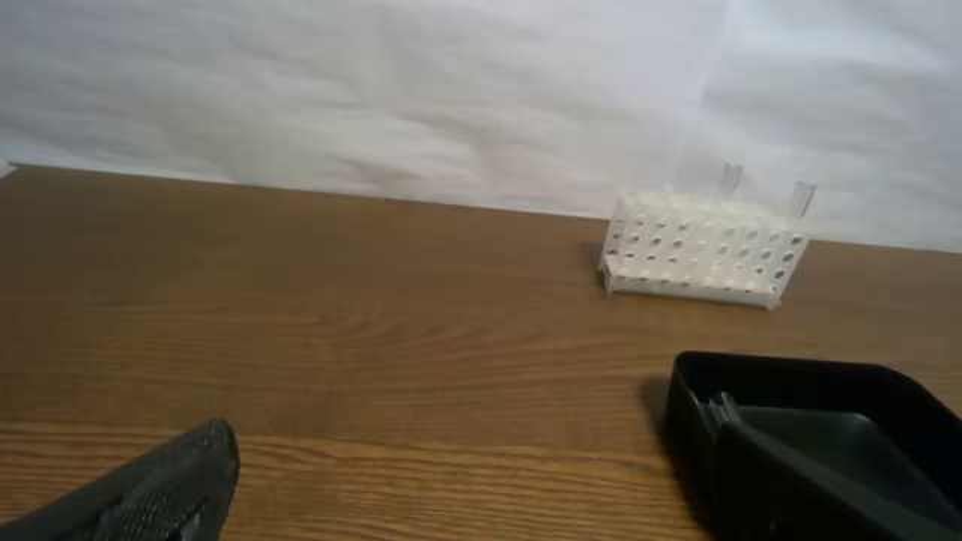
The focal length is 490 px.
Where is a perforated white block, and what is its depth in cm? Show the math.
Position in the image: (693, 247)
Edges: (699, 296), (710, 199)
Size in pixels = √((710 - 699)² + (296 - 199)²) = 98 px
Physical size ≈ 9.7 cm
Distance = focal length × physical size / size in pixels = 490 × 9.7 / 98 = 48.5 cm
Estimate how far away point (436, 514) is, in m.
0.27
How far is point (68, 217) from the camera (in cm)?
49.7
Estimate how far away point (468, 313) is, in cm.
43.1
